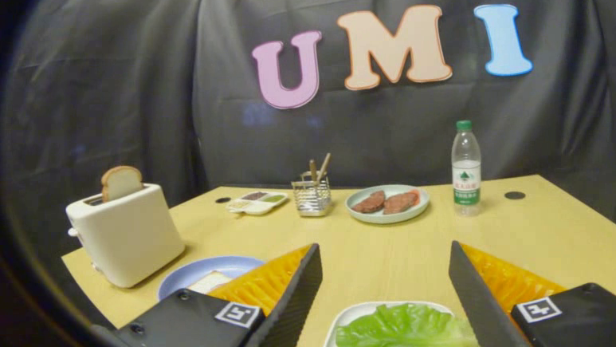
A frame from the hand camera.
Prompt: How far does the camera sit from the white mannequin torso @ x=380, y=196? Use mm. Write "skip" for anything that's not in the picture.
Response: skip

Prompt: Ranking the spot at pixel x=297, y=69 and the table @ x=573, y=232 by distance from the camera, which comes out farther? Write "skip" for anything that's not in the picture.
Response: spot at pixel x=297, y=69

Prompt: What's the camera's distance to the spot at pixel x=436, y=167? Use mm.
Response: 834

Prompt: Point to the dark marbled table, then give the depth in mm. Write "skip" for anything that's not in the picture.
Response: skip

